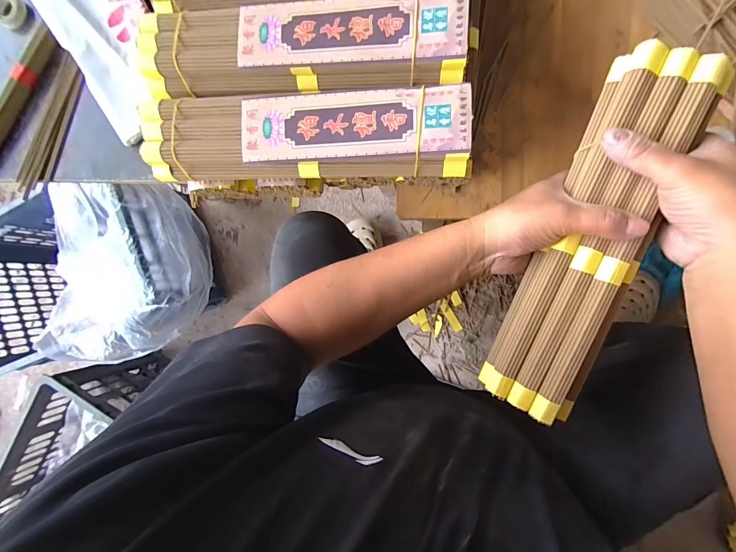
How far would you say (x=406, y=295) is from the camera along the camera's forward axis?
33.1 centimetres

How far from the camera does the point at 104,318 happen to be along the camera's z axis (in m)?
0.73

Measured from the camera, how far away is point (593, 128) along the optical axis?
12.09 inches

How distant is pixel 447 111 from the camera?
0.977 ft

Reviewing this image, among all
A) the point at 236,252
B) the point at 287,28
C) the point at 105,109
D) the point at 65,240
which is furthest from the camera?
the point at 236,252

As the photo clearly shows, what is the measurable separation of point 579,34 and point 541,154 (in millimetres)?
147

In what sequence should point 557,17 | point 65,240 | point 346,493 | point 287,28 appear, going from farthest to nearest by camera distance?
1. point 65,240
2. point 557,17
3. point 287,28
4. point 346,493

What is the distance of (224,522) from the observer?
16.1 cm

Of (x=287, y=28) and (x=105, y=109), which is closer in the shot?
(x=287, y=28)

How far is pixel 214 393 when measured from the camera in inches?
9.15

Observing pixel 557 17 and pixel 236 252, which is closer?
pixel 557 17

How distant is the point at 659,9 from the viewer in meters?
0.39

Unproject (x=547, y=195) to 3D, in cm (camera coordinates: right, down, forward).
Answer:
(15.7, -7.0, 30.0)

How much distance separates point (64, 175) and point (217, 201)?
463 millimetres

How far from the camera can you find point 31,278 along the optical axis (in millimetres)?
896

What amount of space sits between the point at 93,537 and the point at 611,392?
0.47 meters

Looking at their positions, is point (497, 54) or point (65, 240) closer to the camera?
point (497, 54)

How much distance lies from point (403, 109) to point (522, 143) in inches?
7.46

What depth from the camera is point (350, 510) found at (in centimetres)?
19.8

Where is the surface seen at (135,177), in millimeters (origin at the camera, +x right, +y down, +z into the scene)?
(-323, -136, 477)

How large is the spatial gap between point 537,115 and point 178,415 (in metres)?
0.47

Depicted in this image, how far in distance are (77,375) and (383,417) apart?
791mm

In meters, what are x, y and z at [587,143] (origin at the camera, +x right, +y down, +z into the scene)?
(0.197, -0.119, 0.309)
